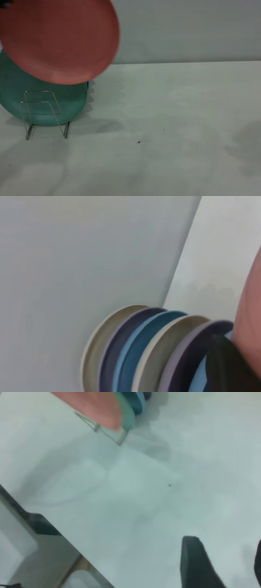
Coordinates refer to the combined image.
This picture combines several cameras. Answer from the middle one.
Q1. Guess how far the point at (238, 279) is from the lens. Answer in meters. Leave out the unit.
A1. 0.456

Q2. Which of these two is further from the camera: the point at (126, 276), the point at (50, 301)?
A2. point at (126, 276)

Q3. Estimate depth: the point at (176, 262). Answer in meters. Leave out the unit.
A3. 0.544

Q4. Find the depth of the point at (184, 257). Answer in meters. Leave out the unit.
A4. 0.545

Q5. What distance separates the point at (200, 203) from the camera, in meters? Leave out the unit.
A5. 0.552

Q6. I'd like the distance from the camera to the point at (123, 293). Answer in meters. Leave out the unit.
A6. 0.452

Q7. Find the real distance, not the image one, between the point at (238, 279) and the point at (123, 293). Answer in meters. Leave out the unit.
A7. 0.208

